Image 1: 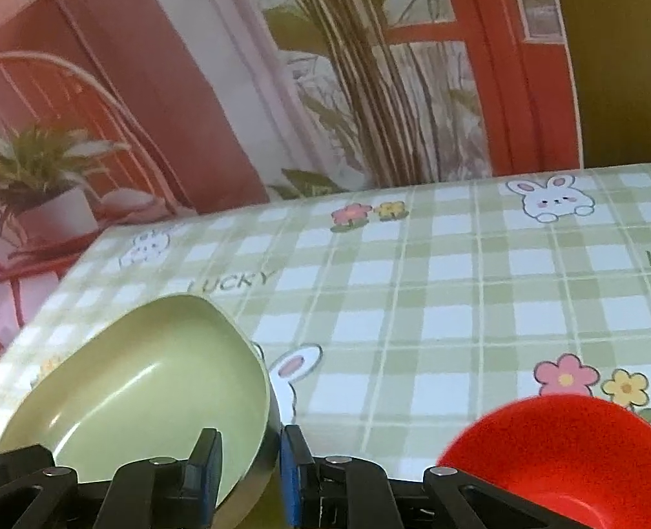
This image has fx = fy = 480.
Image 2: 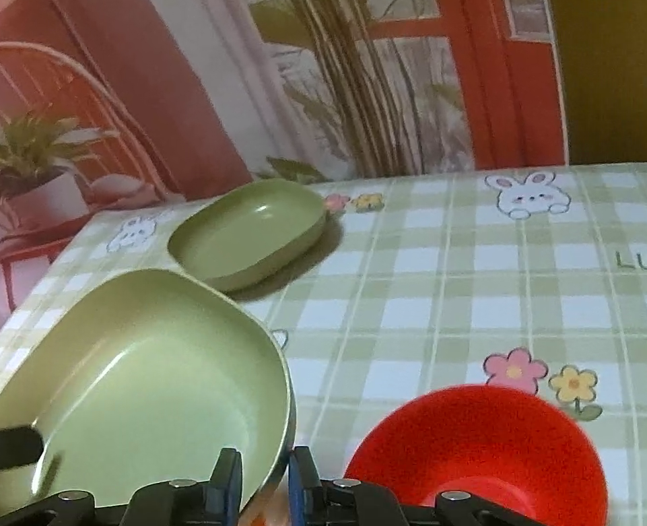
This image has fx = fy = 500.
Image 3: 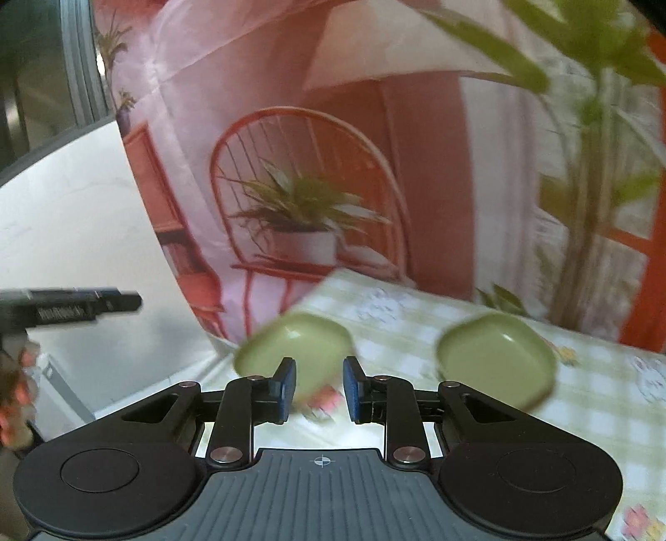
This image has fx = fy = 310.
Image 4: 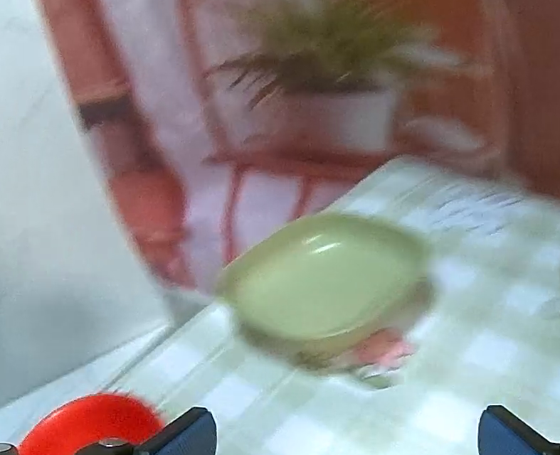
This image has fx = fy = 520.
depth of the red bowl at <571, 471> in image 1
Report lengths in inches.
about 8 inches

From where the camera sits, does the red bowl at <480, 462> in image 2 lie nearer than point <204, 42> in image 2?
yes

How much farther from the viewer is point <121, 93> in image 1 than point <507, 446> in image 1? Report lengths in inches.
about 13 inches

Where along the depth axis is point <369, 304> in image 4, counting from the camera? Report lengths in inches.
about 16 inches

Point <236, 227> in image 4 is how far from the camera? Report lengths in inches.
about 32 inches

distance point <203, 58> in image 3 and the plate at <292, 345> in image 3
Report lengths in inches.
about 21 inches

